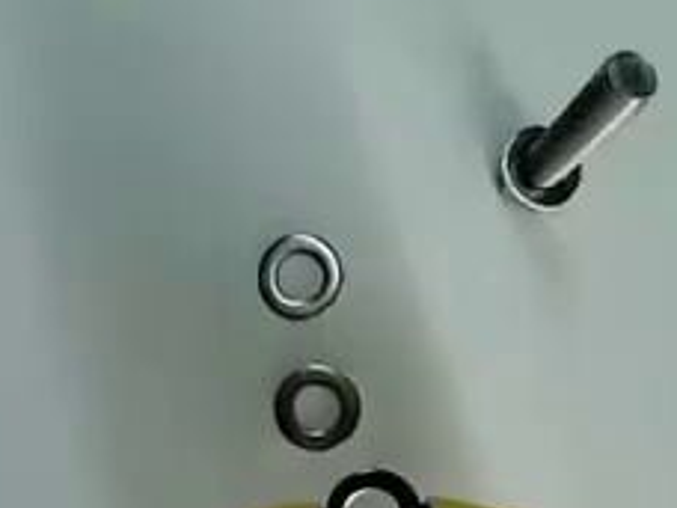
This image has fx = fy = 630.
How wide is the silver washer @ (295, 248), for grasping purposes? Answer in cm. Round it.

2 cm.

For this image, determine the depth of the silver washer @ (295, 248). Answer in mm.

145 mm.

